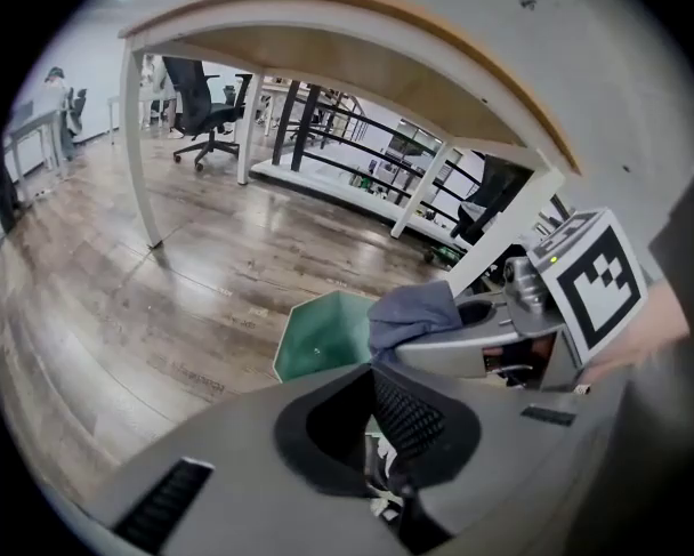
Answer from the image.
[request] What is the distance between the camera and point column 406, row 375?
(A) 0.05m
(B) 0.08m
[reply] (B) 0.08m
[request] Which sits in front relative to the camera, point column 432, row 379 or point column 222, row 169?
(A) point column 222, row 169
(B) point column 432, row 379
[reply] (B) point column 432, row 379
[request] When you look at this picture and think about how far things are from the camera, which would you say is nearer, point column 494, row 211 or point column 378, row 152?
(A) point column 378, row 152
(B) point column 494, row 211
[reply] (B) point column 494, row 211
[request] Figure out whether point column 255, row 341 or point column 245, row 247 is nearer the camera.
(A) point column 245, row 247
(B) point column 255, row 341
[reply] (B) point column 255, row 341
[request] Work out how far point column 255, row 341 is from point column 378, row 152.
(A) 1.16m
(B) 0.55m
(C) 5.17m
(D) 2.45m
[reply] (A) 1.16m
